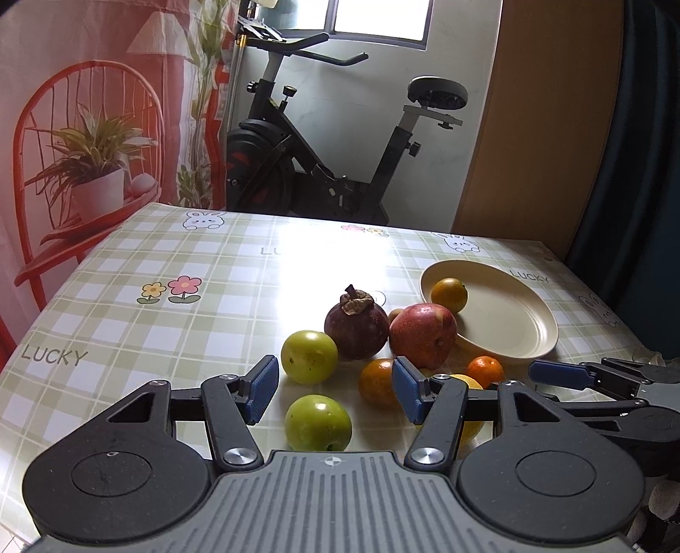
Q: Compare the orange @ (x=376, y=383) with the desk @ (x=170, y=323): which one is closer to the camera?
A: the orange
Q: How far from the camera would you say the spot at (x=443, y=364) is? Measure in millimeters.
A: 301mm
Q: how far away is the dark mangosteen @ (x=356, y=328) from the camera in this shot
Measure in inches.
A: 10.5in
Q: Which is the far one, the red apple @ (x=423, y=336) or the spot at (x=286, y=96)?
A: the spot at (x=286, y=96)
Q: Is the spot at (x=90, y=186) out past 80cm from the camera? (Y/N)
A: N
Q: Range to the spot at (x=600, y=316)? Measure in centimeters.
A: 41.2cm
